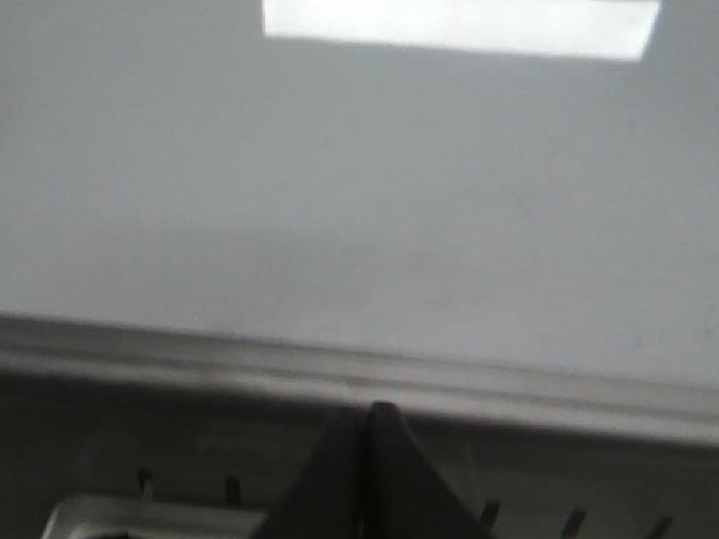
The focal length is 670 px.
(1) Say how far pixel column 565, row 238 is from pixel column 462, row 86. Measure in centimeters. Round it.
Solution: 6
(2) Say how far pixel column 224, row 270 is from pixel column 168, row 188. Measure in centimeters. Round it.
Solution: 3
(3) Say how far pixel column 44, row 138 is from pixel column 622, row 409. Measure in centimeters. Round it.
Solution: 19
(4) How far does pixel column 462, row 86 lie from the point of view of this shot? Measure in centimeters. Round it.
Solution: 21
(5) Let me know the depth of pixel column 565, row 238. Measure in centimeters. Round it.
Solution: 20
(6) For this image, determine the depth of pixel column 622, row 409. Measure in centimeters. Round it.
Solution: 20
